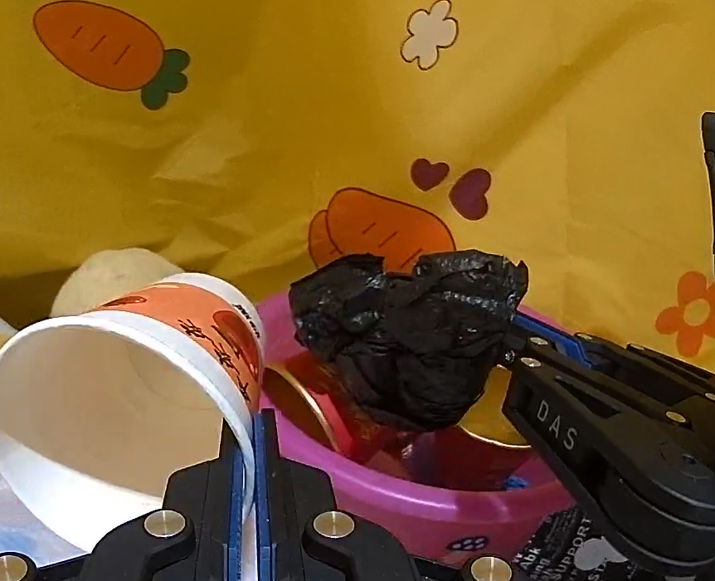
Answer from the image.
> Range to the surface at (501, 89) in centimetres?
It's roughly 41.3 centimeters from the lens.
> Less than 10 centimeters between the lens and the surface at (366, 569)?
yes
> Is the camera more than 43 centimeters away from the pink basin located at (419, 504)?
no
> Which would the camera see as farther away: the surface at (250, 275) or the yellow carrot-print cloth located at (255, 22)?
The surface at (250, 275).
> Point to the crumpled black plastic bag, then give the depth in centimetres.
(410, 339), 19.8 centimeters
